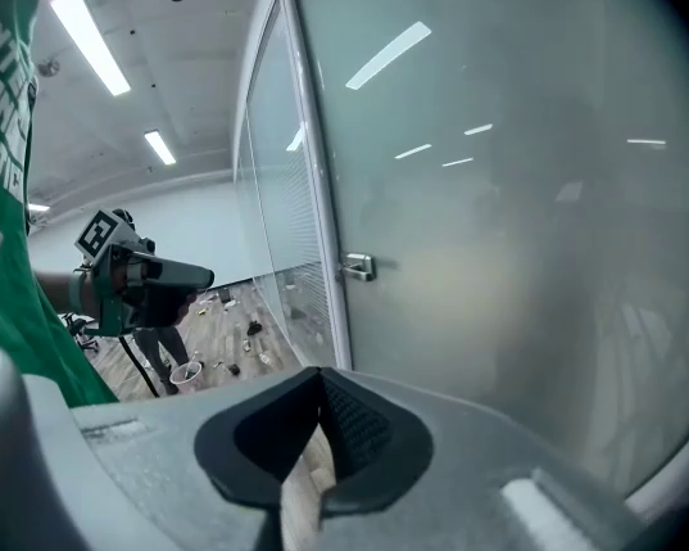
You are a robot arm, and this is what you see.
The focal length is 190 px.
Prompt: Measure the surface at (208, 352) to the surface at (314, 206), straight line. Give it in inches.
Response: Best guess: 85.2 inches.

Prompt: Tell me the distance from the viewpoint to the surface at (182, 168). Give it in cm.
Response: Approximately 324.1 centimeters.

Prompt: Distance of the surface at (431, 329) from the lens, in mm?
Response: 406 millimeters from the camera.

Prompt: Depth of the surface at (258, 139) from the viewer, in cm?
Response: I'd estimate 115.2 centimeters.

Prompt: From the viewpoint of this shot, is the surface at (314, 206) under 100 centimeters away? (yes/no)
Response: Yes

